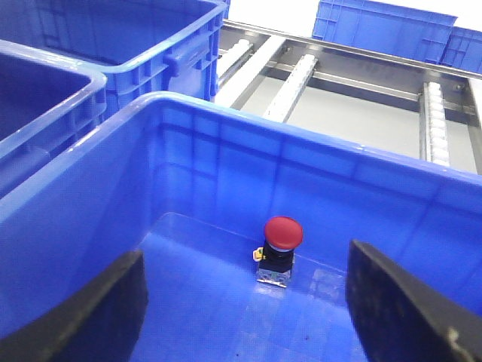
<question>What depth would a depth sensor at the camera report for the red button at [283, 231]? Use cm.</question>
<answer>34.7 cm</answer>
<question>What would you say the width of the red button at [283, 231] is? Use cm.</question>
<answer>3.6 cm</answer>
